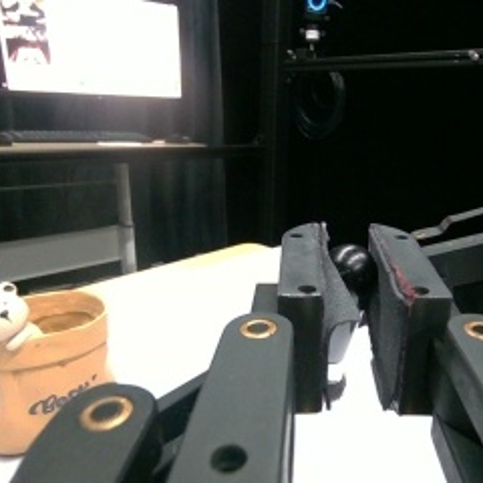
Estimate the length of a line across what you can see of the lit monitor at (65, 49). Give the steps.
True span ≈ 63.3 cm
Endpoints: (1, 49), (180, 49)
Span in the image = 180 - 1 = 179 px
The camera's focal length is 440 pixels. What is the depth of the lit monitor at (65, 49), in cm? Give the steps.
Depth = focal length × true span / span in the image = 440 × 63.3 / 179 = 155.6 cm
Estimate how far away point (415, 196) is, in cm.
134.3
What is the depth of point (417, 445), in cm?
28.9
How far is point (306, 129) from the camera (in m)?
1.631
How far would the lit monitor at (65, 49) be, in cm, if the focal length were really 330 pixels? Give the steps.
Depth = focal length × true span / span in the image = 330 × 63.3 / 179 = 116.7 cm
